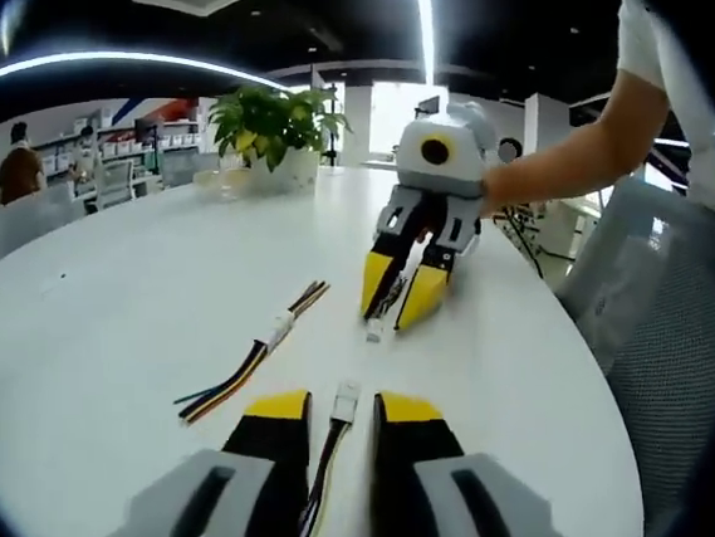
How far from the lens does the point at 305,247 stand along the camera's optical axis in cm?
31.6

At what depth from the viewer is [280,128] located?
1.874 feet

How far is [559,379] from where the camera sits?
130 millimetres

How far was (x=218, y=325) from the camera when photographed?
168 millimetres

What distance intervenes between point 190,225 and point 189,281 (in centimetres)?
22.6

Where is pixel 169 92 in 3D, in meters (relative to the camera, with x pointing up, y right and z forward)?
(3.881, -4.057, 3.710)

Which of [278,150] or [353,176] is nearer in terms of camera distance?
[278,150]

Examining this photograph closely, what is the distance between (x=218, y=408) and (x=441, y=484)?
11.0 cm

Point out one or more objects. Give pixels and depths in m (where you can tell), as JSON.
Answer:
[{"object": "potted plant", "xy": [268, 128], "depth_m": 0.549}, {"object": "white JST connector", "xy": [346, 398], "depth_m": 0.124}, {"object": "white table", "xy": [99, 335]}, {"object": "grey mesh chair", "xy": [670, 335]}]

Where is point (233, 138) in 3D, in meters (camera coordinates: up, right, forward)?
(0.362, -0.343, 0.618)

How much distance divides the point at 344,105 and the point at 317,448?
6.12 m

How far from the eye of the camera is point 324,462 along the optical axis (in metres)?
0.09

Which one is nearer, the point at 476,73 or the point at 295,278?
the point at 295,278

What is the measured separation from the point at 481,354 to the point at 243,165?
727mm

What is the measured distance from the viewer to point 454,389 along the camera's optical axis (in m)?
0.13

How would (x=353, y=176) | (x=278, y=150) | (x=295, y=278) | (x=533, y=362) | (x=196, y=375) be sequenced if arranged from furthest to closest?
(x=353, y=176)
(x=278, y=150)
(x=295, y=278)
(x=533, y=362)
(x=196, y=375)

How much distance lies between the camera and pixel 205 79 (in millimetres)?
3910

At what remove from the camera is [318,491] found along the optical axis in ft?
0.25
